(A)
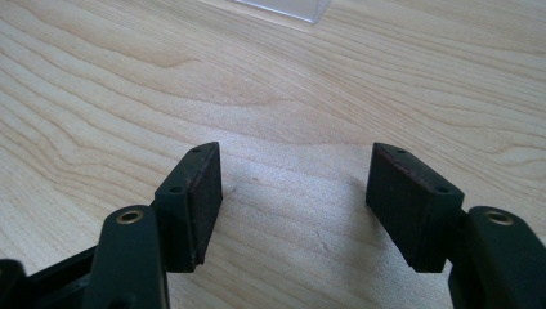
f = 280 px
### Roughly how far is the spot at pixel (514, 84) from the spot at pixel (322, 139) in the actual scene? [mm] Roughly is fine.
104

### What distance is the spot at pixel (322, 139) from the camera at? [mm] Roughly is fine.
121

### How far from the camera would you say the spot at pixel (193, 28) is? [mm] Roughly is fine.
155

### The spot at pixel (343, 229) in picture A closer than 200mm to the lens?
yes

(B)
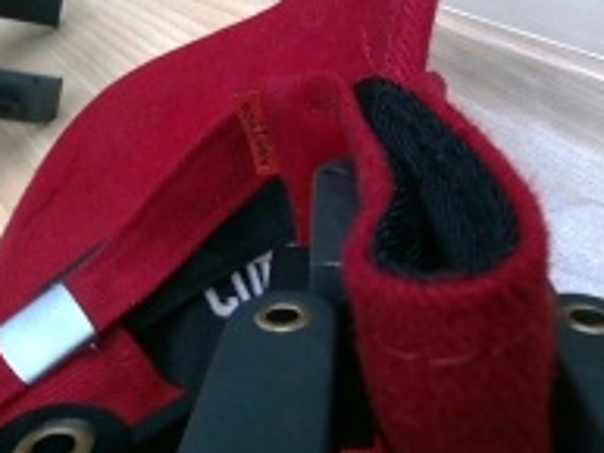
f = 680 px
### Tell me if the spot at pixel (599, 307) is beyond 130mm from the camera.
no

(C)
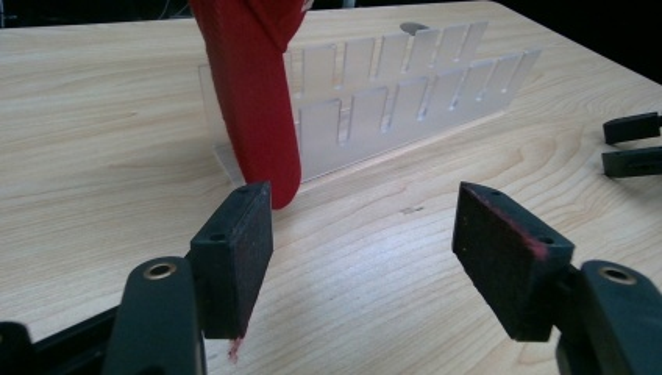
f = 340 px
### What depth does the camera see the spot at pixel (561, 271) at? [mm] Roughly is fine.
70

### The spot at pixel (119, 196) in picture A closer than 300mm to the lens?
yes

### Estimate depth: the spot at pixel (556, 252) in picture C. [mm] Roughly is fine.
69

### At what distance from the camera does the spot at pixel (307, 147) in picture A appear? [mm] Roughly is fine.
119

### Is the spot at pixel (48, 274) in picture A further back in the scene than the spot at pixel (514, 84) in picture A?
no

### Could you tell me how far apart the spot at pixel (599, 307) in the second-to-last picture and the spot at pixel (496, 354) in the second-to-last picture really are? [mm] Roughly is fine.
28

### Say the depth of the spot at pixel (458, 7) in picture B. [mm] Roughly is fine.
255

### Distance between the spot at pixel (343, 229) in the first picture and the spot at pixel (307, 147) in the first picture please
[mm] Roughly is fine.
37

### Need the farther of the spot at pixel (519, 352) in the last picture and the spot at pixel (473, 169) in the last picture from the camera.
spot at pixel (473, 169) in the last picture

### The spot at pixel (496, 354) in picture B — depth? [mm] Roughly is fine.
62

